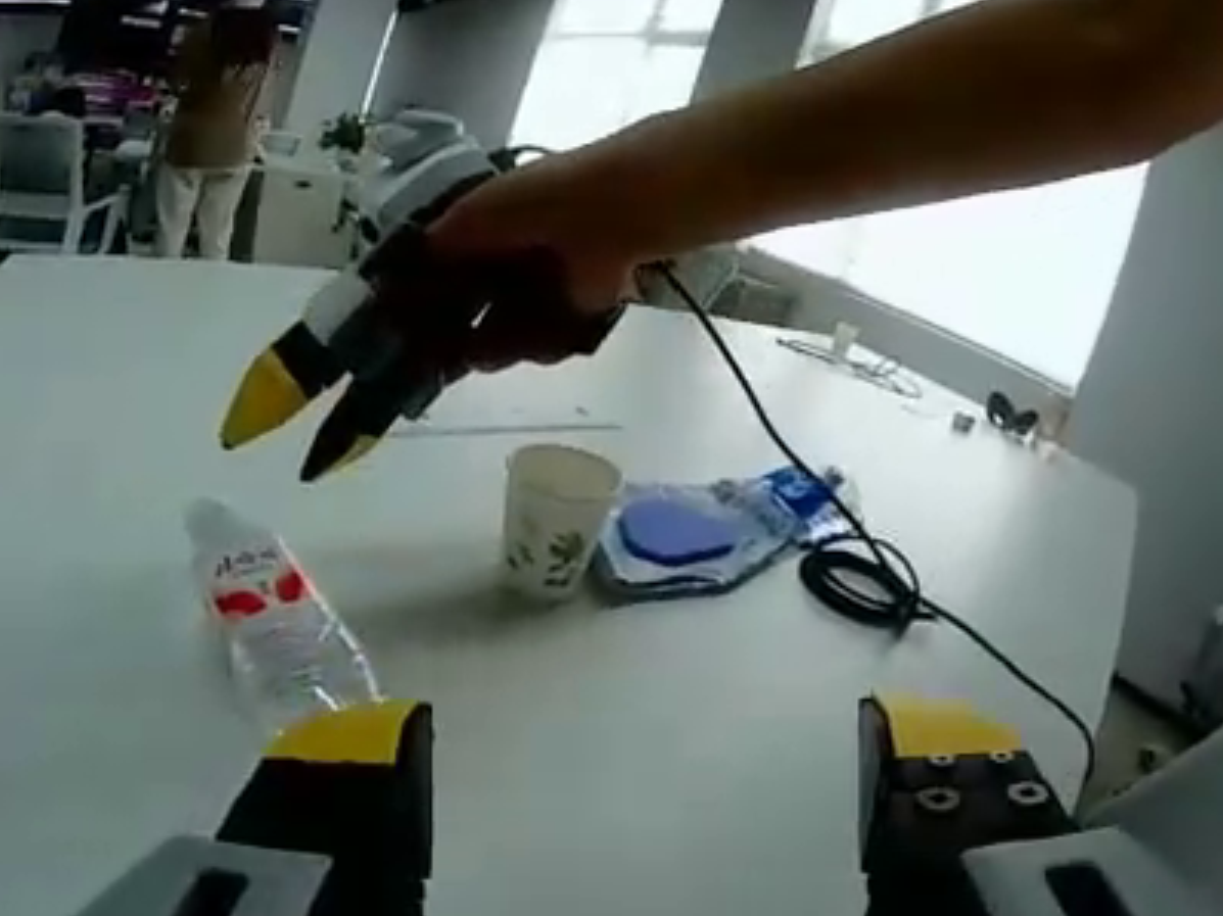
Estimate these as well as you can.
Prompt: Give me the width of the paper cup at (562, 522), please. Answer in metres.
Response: 0.054

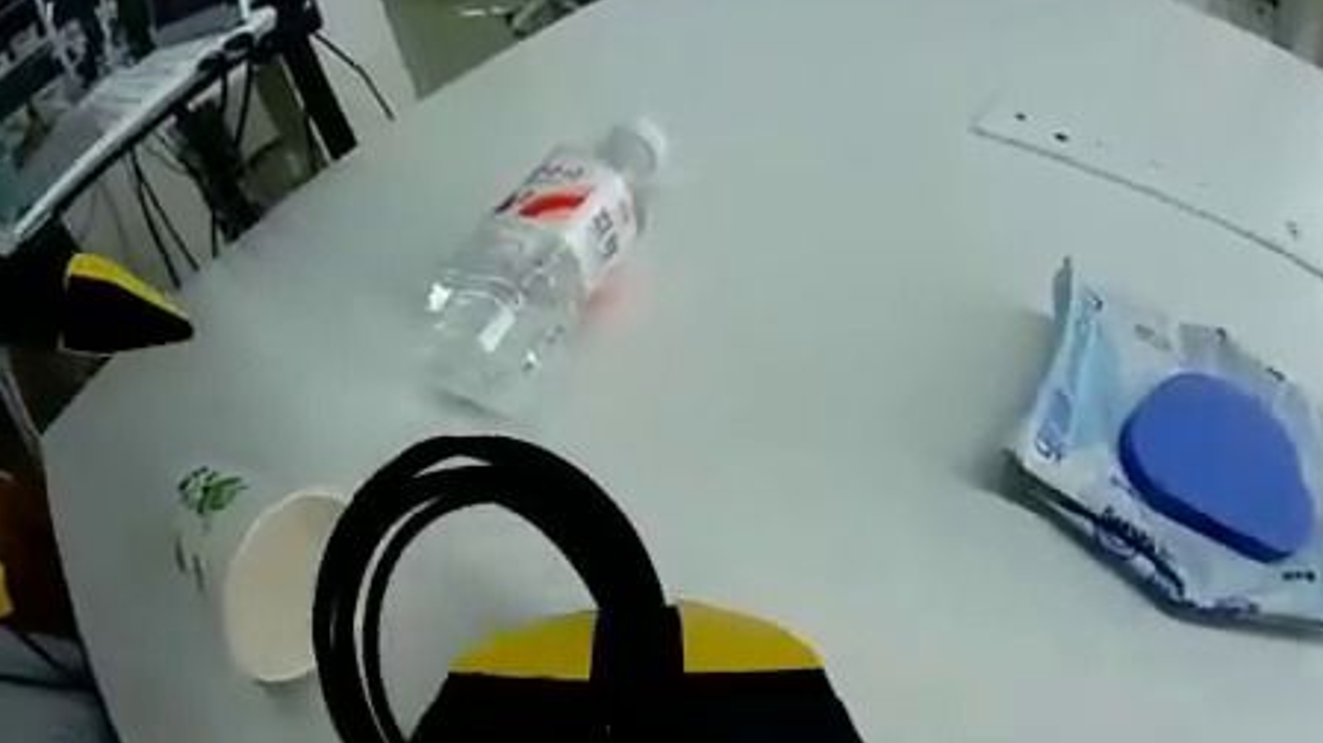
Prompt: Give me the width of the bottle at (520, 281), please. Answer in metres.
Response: 0.056

